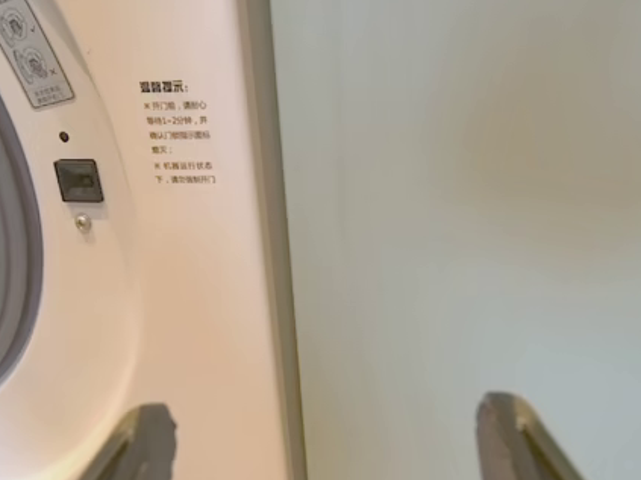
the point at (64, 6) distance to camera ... 13 inches
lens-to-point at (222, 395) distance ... 16 inches
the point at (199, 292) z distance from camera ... 15 inches
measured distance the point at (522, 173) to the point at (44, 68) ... 9 inches
